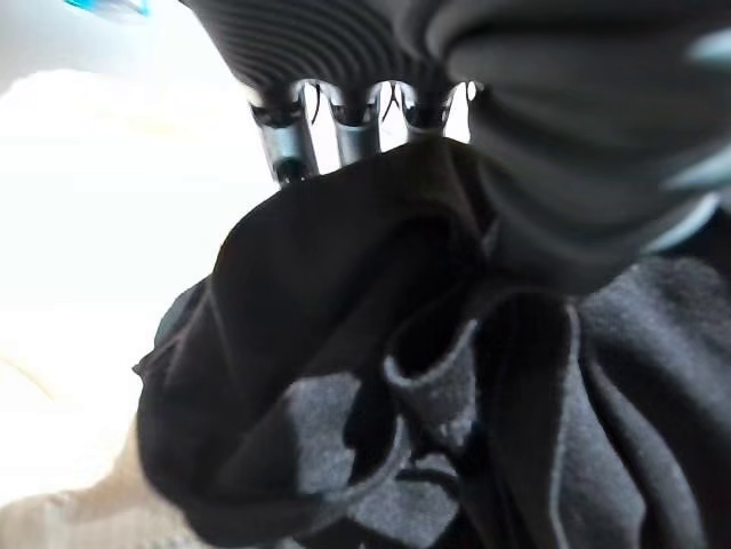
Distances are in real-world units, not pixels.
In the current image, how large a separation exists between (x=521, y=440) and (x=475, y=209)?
5.5 centimetres

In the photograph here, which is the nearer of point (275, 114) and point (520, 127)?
point (520, 127)

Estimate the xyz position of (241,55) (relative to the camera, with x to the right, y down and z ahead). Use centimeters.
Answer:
(-3.4, -6.2, 9.3)

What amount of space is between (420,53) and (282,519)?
96 mm

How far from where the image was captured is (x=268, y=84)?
0.342 feet

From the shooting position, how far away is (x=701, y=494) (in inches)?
3.08

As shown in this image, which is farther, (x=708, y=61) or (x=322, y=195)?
(x=322, y=195)

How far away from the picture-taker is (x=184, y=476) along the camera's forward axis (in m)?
0.08

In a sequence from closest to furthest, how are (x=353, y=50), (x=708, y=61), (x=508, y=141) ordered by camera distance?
1. (x=708, y=61)
2. (x=508, y=141)
3. (x=353, y=50)

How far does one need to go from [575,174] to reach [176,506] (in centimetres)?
10.8

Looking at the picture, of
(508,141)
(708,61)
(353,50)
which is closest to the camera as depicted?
(708,61)

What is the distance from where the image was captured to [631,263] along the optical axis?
73mm

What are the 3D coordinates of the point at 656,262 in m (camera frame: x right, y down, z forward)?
(0.069, -0.008, 0.087)

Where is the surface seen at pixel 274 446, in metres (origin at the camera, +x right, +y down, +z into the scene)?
(-0.020, 0.031, 0.074)

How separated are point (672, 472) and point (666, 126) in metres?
0.07

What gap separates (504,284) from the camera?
3.19 inches

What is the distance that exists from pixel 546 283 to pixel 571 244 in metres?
0.01

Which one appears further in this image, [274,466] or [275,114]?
[275,114]

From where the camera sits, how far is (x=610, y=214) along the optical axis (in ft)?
0.21

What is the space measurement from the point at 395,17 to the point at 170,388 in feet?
0.32

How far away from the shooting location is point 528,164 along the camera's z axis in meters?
0.06

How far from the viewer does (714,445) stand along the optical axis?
77 millimetres

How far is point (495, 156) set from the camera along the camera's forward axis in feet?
0.22
